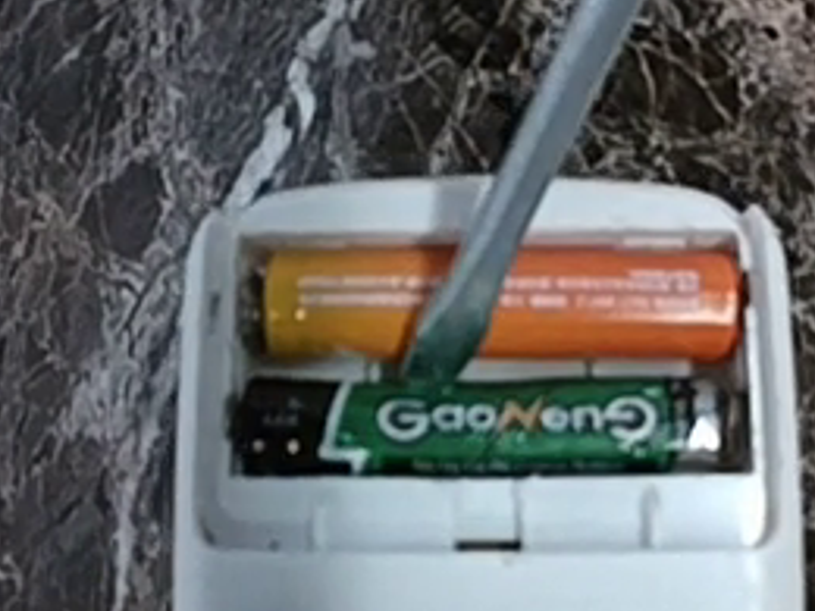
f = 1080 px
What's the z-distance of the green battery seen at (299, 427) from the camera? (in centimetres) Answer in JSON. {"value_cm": 9.0}
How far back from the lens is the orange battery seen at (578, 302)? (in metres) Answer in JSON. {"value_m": 0.090}
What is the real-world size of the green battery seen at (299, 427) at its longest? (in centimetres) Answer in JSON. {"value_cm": 4.2}
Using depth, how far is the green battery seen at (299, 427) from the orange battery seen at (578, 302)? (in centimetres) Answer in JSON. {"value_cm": 2.6}
